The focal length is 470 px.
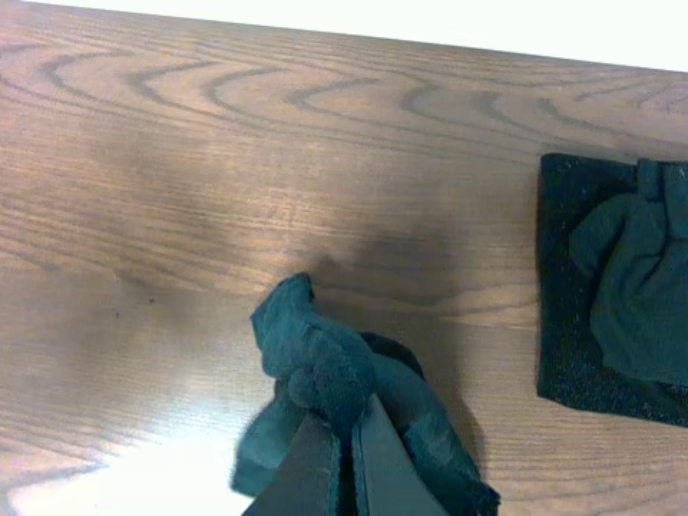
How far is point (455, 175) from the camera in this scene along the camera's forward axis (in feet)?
1.760

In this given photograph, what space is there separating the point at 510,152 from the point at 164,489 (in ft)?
1.693

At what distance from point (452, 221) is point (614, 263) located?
168 mm

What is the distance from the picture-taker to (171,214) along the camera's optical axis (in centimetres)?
52.1

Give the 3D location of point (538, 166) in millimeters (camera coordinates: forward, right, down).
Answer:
(540, 227, -106)

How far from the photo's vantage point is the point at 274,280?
19.75 inches

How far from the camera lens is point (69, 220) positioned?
1.702 ft

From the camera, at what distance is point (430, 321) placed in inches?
19.30

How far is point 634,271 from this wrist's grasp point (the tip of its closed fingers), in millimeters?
410

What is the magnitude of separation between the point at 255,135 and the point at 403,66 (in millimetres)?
203

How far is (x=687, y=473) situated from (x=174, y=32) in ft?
2.485

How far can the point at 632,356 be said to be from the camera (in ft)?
1.349

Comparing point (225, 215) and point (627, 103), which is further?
point (627, 103)

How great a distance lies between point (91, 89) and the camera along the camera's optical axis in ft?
1.851

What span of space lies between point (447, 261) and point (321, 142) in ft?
0.659

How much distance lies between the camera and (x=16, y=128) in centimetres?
54.9

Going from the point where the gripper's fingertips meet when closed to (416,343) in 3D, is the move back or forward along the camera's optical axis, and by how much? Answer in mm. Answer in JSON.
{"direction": "forward", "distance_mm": 389}

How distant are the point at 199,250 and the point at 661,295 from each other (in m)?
0.452

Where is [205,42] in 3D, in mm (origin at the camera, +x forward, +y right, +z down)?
(584, -174, -272)

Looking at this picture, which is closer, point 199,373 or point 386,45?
point 199,373

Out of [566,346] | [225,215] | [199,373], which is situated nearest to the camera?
[566,346]

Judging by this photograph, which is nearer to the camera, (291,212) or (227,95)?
(291,212)

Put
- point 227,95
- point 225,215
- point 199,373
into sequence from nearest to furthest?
point 199,373, point 225,215, point 227,95

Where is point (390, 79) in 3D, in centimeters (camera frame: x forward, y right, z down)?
(57.0, 5.8, -22.0)

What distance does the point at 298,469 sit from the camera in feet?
0.208

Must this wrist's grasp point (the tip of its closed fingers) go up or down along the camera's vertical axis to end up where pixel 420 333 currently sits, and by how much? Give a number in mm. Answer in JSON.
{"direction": "down", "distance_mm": 44}

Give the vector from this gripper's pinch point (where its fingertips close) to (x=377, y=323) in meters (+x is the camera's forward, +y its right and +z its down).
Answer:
(0.394, 0.035, 0.034)
